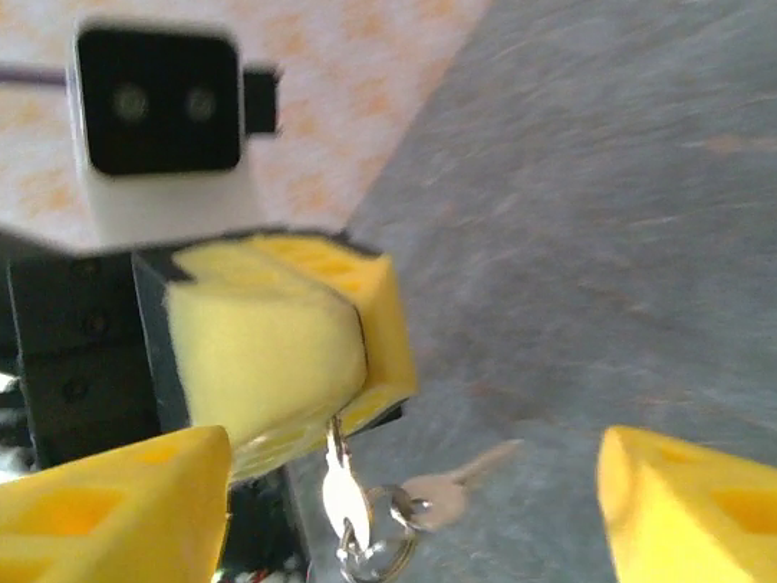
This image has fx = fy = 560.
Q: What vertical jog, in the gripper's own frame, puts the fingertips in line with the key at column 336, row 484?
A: Move the gripper 2.7 cm down.
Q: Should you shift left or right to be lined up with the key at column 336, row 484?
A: Left for the key at column 336, row 484.
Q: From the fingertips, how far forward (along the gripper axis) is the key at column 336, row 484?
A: Approximately 1.7 cm.
